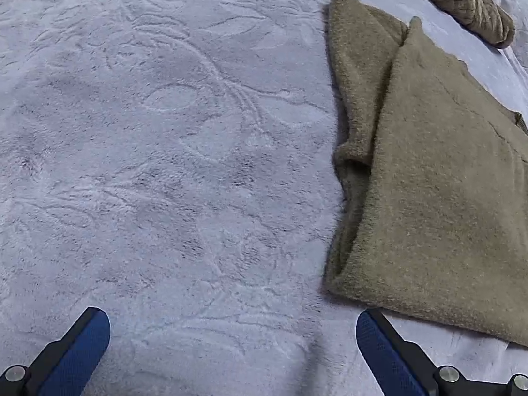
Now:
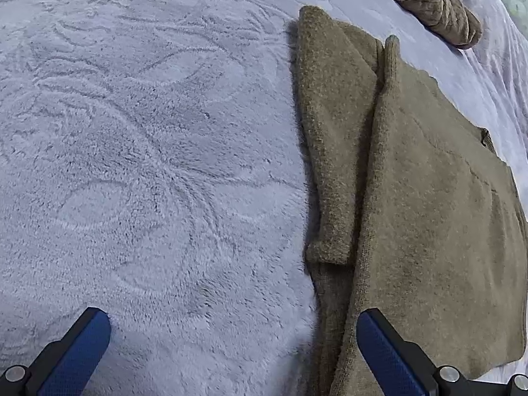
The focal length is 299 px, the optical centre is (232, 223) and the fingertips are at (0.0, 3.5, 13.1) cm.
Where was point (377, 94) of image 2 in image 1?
[398, 55]
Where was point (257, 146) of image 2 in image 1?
[294, 79]
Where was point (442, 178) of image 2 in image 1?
[463, 124]
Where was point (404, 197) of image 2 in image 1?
[423, 123]
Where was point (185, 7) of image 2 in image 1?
out of view
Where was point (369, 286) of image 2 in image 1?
[386, 177]
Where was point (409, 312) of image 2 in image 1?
[429, 216]
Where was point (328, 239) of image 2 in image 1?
[352, 139]
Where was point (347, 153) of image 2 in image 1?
[369, 90]
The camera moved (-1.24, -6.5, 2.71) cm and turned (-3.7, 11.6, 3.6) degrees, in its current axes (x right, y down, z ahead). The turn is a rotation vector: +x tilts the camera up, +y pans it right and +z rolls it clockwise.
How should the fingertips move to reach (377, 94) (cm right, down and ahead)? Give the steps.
Match in image 1: (398, 55)
Lens distortion: too large to triangulate
Depth ≈ 17.0 cm
Right of the camera ≈ 9.7 cm
Down from the camera ≈ -8.7 cm
Offset = (right, down, depth) - fingertips = (9.7, -8.7, 17.0) - (0.0, 3.5, 13.1) = (9.7, -12.2, 3.9) cm
Is that point where the fingertips would close? no
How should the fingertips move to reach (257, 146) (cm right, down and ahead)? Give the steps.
Match in image 1: (294, 79)
Lens distortion: too large to triangulate
Depth ≈ 13.7 cm
Right of the camera = (x - centre x) · depth / focal length = (257 - 232) · 13.7 / 299 = 1.1 cm
Down from the camera = (y - centre y) · depth / focal length = (146 - 223) · 13.7 / 299 = -3.5 cm
Offset = (right, down, depth) - fingertips = (1.1, -3.5, 13.7) - (0.0, 3.5, 13.1) = (1.1, -7.0, 0.6) cm
Is that point where the fingertips would close? no
